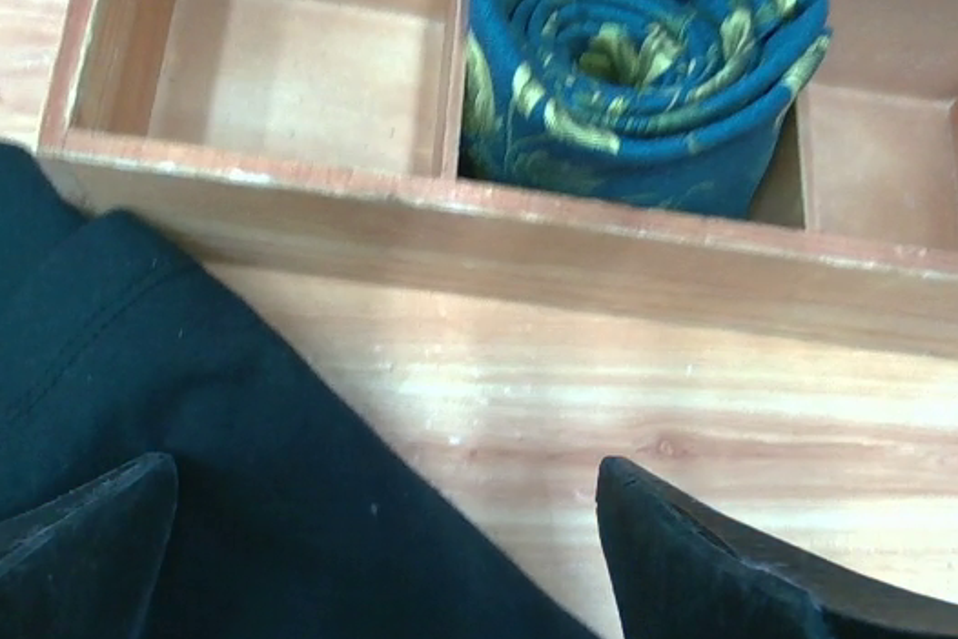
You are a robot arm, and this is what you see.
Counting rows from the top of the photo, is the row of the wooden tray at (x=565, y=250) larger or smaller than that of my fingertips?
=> smaller
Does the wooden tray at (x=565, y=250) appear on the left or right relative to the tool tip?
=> right
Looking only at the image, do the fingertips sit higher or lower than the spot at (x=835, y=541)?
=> higher
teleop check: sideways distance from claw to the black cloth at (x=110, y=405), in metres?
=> left: 0.057
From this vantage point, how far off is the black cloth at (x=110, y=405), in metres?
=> 0.147
